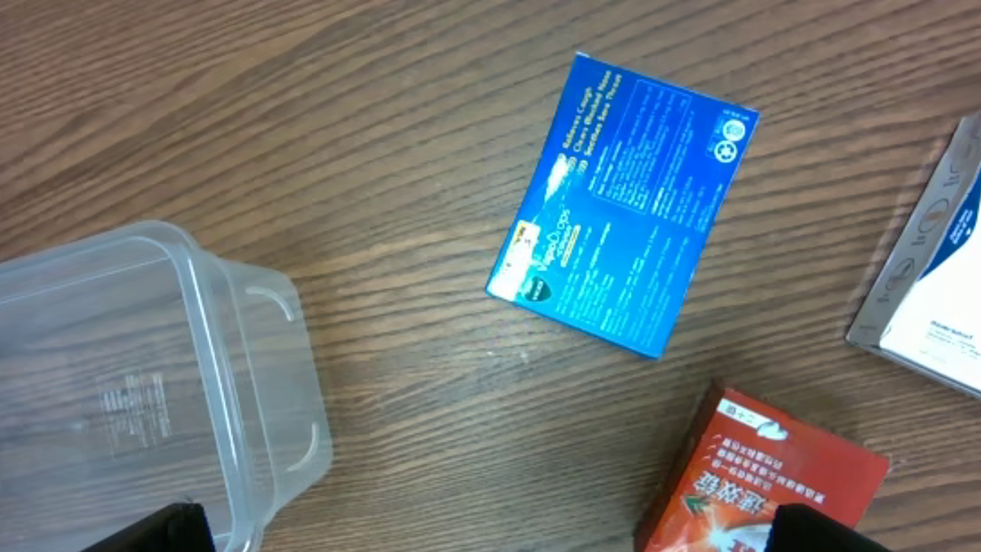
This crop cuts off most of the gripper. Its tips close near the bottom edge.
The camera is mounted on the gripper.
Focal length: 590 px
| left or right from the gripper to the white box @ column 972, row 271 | right |
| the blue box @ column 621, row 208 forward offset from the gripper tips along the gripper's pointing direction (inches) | 7.0 |
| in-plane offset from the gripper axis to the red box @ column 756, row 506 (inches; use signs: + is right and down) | [4.5, 3.9] |
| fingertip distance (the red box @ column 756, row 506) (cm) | 19.0 |
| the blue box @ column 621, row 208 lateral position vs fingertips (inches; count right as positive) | 2.3 |
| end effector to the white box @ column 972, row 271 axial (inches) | 5.5 |
